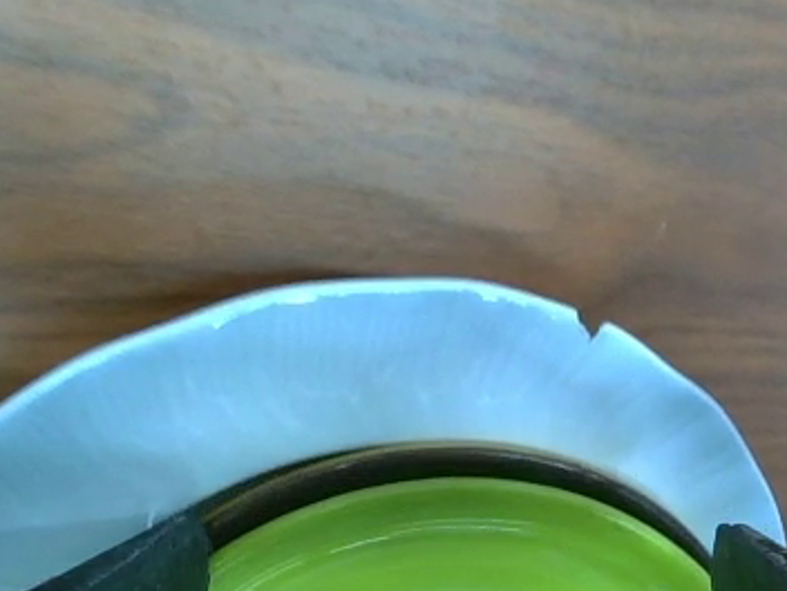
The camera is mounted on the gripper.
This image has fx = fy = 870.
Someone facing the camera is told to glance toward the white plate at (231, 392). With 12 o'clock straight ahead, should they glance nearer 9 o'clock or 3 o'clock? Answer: 3 o'clock
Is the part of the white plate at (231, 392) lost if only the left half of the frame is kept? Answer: no
